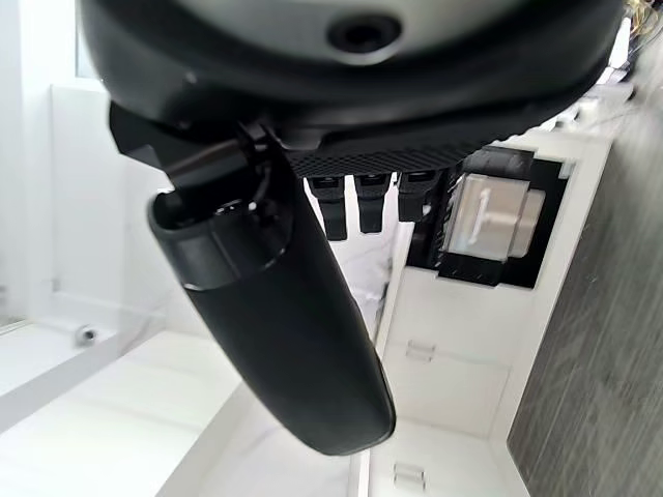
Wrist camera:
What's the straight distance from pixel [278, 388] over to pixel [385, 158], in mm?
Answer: Approx. 66 millimeters
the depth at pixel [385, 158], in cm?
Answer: Approx. 8.7 centimeters
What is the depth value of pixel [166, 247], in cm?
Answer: Approx. 6.3 centimeters
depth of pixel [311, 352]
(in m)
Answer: Approx. 0.071 meters
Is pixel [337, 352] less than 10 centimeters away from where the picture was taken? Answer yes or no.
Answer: Yes
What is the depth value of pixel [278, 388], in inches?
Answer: Approx. 2.9 inches
